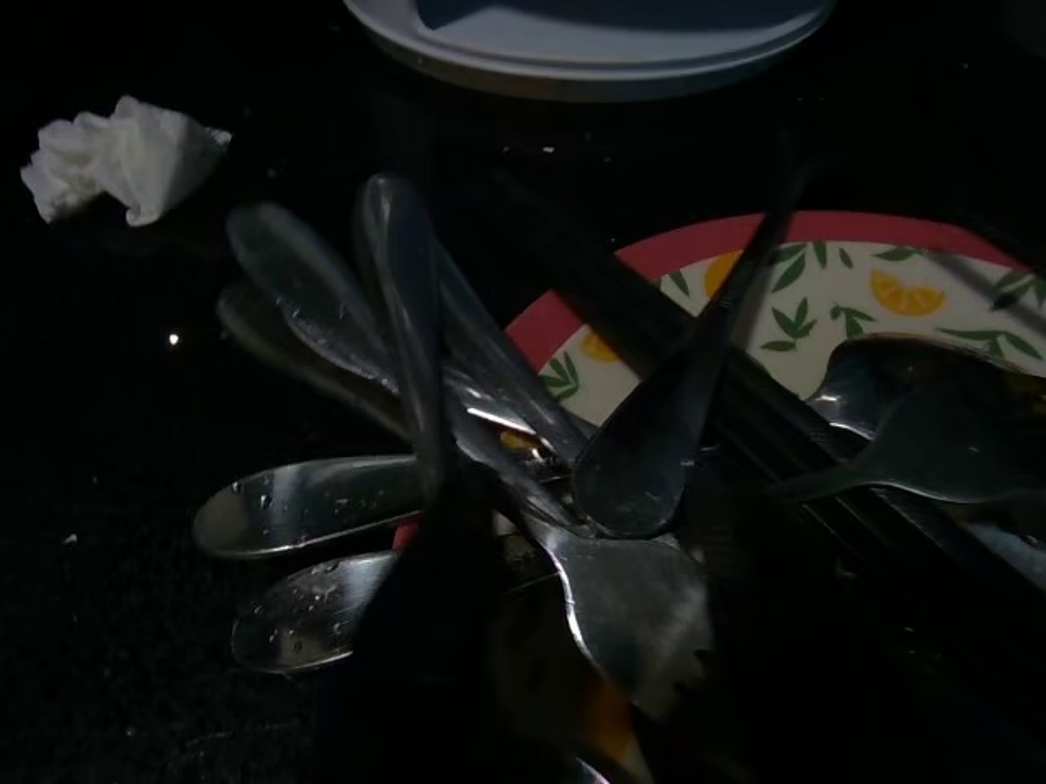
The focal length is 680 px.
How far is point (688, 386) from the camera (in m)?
0.12
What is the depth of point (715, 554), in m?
0.09
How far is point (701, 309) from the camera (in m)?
0.17
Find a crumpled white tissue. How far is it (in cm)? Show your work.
Location: (121, 154)
Opposite edges: (32, 155), (215, 166)
Apparent size = sqrt((215 - 32)^2 + (166 - 155)^2) = 183 px
Actual size: about 6.1 cm
Distance = focal length * actual size / apparent size = 680 * 6.1 / 183 = 22.7 cm
